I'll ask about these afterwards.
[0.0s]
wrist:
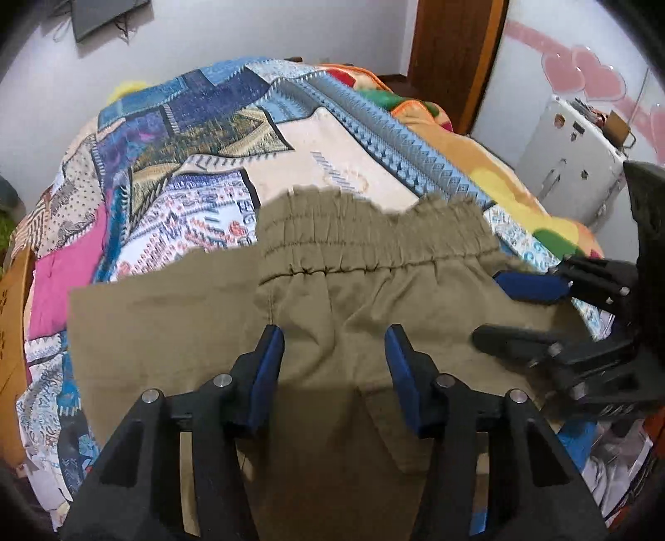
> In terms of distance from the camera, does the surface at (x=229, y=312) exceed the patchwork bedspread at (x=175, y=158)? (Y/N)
N
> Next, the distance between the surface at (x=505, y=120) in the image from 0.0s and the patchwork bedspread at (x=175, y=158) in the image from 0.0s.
The distance separating the surface at (x=505, y=120) in the image from 0.0s and the patchwork bedspread at (x=175, y=158) in the image from 0.0s is roughly 1361 mm.
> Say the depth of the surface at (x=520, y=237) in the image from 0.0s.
The scene depth at the surface at (x=520, y=237) in the image from 0.0s is 224 mm.
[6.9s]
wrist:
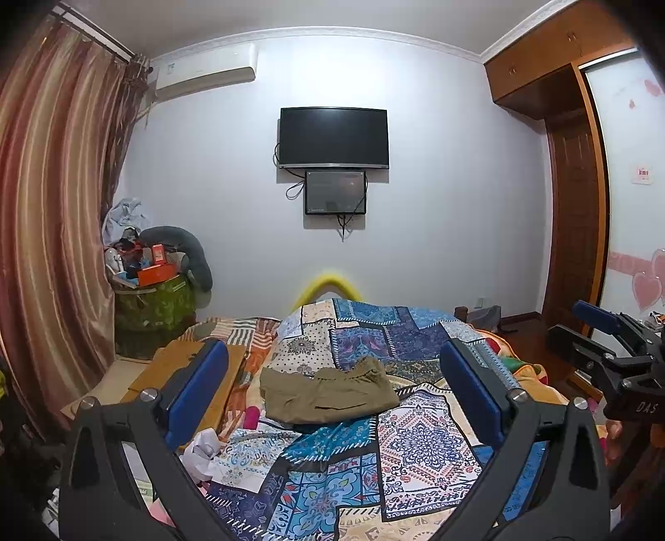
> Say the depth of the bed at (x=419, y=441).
Seen from the camera, the bed at (x=419, y=441) lies at a depth of 364 mm.
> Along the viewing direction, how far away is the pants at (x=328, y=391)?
The estimated depth of the pants at (x=328, y=391) from the camera is 560 mm.
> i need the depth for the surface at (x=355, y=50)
The distance between the lens and the surface at (x=355, y=50) is 1430 mm.
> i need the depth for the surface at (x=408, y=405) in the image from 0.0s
Seen from the camera, the surface at (x=408, y=405) in the image from 0.0s lies at a depth of 67 mm.
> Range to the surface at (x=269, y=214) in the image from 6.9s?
Along the camera's viewing axis, the surface at (x=269, y=214) in the image from 6.9s is 1656 mm out.
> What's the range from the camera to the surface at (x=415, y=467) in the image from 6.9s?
The distance between the lens and the surface at (x=415, y=467) in the image from 6.9s is 291 mm.
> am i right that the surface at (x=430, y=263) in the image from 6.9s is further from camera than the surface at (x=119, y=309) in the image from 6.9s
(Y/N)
Y
